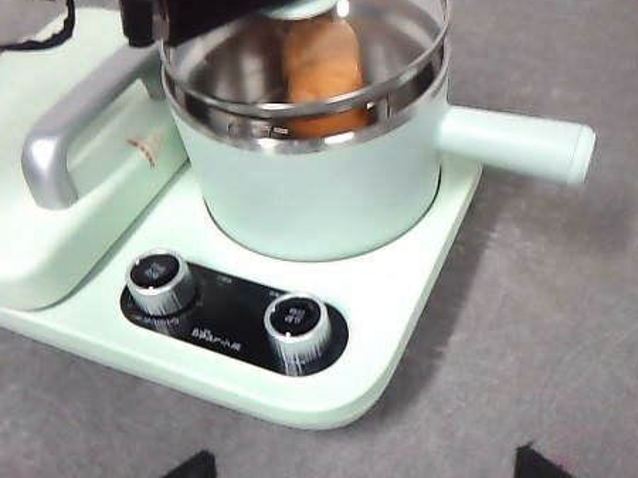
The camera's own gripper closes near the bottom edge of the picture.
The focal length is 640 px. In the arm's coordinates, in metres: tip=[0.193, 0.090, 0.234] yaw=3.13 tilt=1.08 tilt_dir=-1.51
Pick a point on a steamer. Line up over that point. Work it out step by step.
Steamer: at (316, 163)
Spot straight below the gripper: below the image
Error right in the image ≈ -0.034 m
Error up in the image ≈ 0.207 m
Image right, in the arm's axes = (cos(yaw), sin(yaw)) = (cos(3.13), sin(3.13)) = (-1.000, 0.012)
Image up, in the arm's axes = (-sin(yaw), cos(yaw)) = (-0.012, -1.000)
Move = error right × image right + error up × image up = -0.034 × (-1.000, 0.012) + 0.207 × (-0.012, -1.000) = (0.032, -0.207) m
New position = tip + move = (0.193, 0.090) + (0.032, -0.207) = (0.225, -0.117) m
Distance to move = √(0.032² + (-0.207)²) = 0.209 m
Lined up before the move (within 0.02 m)? 0.209 ≥ 0.02, so no
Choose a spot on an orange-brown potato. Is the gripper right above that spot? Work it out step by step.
Orange-brown potato: at (319, 65)
Spot straight below the gripper: below the image
Error right in the image ≈ -0.033 m
Error up in the image ≈ 0.268 m
Image right, in the arm's axes = (cos(yaw), sin(yaw)) = (cos(3.13), sin(3.13)) = (-1.000, 0.012)
Image up, in the arm's axes = (-sin(yaw), cos(yaw)) = (-0.012, -1.000)
Move = error right × image right + error up × image up = -0.033 × (-1.000, 0.012) + 0.268 × (-0.012, -1.000) = (0.030, -0.268) m
New position = tip + move = (0.193, 0.090) + (0.030, -0.268) = (0.223, -0.178) m
Distance to move = √(0.030² + (-0.268)²) = 0.270 m
Lined up (within 0.02 m)? 0.270 ≥ 0.02, so no
